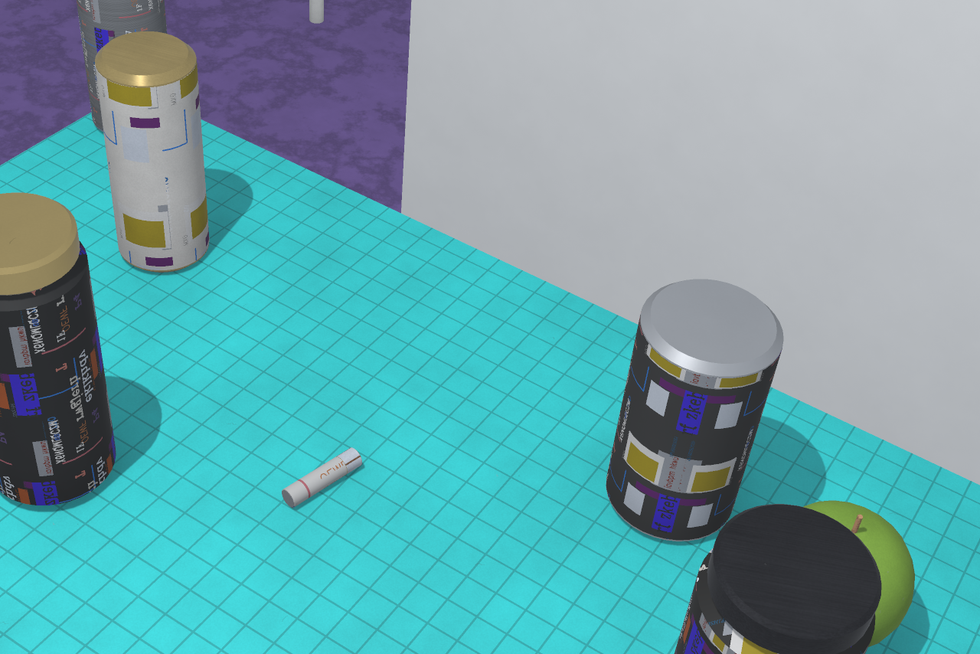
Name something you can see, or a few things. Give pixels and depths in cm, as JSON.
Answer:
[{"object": "battery", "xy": [321, 477], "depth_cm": 68.2}]

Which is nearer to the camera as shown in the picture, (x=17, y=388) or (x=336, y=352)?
(x=17, y=388)

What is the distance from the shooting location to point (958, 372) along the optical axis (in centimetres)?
113.1

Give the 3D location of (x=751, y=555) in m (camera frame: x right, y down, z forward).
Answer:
(0.094, 0.082, 0.489)

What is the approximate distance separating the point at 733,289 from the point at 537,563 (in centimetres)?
16.3

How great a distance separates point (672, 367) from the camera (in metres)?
0.607

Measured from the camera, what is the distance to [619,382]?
764 mm

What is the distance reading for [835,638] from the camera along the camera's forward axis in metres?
0.468

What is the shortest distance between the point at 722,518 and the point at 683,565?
3.1cm

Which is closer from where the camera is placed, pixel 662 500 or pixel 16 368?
pixel 16 368

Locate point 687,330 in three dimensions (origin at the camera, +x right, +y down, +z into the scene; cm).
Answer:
(8.9, 0.2, 61.6)

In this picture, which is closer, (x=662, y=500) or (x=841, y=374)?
(x=662, y=500)

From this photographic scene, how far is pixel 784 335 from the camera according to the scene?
47.70 inches

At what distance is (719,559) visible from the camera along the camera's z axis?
1.597 feet

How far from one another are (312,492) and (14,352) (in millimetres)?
163

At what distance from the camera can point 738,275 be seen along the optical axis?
1203mm

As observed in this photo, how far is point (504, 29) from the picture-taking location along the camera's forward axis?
1198mm

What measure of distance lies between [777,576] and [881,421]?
761 mm
